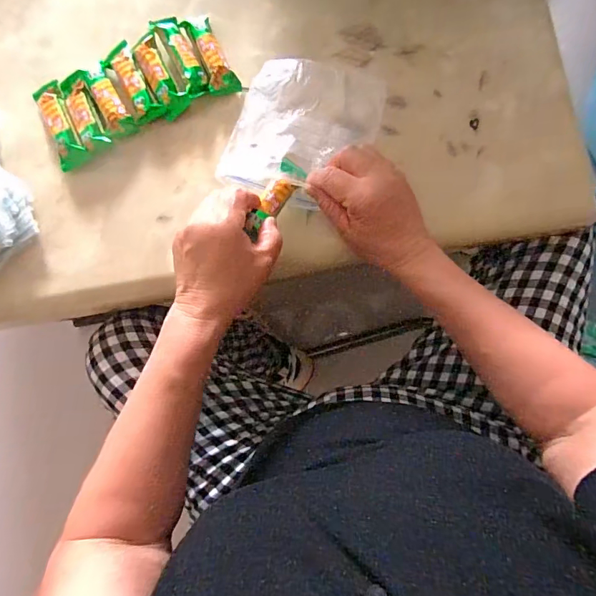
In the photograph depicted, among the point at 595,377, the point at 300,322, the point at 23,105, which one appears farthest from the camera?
the point at 300,322

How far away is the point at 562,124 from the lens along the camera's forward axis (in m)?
0.39

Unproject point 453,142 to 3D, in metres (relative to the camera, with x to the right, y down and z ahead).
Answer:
(0.153, -0.154, 0.395)

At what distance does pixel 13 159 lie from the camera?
420 mm

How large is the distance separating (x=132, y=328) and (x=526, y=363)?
38.8cm

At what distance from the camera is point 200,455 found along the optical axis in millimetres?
451

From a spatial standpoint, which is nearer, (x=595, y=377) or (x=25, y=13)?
(x=595, y=377)

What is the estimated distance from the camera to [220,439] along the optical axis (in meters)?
0.46

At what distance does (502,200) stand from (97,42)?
0.46 m

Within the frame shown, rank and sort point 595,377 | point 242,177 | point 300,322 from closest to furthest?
point 595,377 < point 242,177 < point 300,322

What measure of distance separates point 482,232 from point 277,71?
269 millimetres

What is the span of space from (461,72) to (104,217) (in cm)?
38.9

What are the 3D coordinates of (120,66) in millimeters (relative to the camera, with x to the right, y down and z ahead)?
(-176, -229, 401)

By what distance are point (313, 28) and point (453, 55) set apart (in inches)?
5.83

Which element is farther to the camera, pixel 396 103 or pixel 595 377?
pixel 396 103

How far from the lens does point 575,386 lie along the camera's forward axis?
12.23 inches

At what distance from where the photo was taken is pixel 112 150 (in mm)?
408

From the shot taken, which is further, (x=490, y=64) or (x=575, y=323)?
(x=575, y=323)

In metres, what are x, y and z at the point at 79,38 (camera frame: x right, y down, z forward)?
(-0.236, -0.281, 0.436)

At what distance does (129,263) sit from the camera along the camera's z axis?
422mm

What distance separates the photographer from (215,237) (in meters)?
0.31

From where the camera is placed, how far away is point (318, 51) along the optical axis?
1.346 feet

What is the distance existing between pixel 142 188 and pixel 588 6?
1.17m
